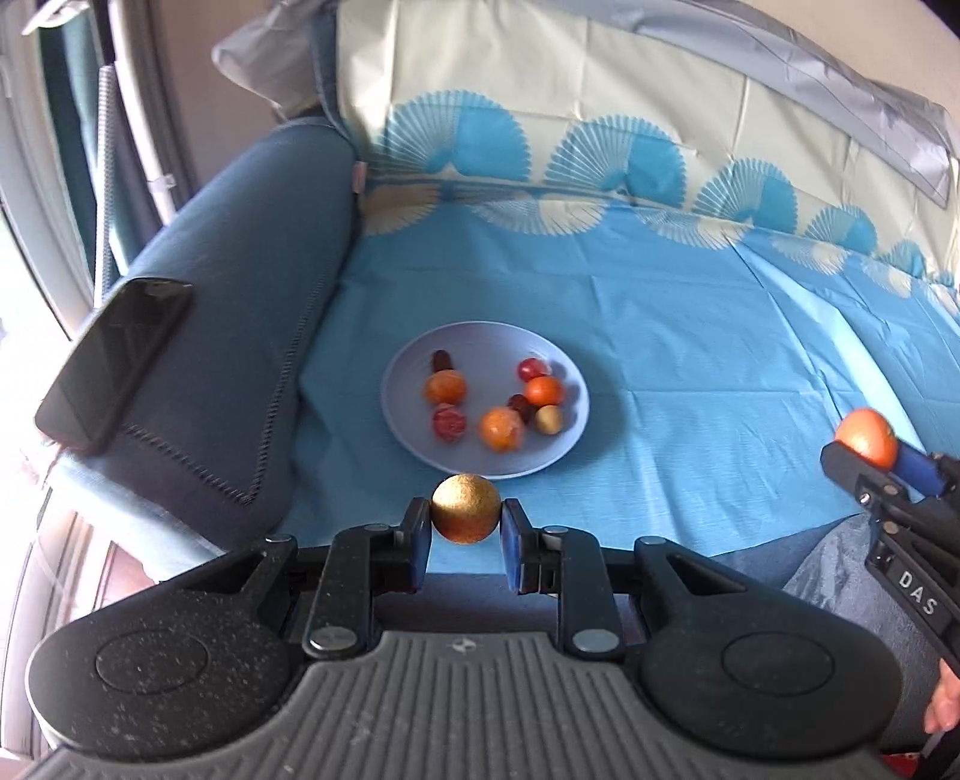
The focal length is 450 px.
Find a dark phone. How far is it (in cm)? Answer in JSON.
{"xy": [114, 359], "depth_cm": 24.3}
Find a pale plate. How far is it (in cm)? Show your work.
Pixel: (414, 443)
Endpoints: (381, 383), (588, 416)
Apparent span = √((588 - 381)² + (416 - 383)²) = 210 px
Physical span ≈ 19.9 cm
Depth = focal length · physical span / apparent span = 450 · 19.9 / 210 = 42.6 cm
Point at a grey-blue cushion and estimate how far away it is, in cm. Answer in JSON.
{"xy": [240, 269], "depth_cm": 36.2}
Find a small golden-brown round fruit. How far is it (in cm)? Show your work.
Pixel: (465, 507)
Endpoints: (465, 474), (465, 545)
Apparent span = 545 - 474 = 71 px
Physical span ≈ 2.3 cm
Depth = focal length · physical span / apparent span = 450 · 2.3 / 71 = 14.6 cm
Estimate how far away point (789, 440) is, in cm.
41.9
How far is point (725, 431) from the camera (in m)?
0.43
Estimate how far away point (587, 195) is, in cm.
70.5
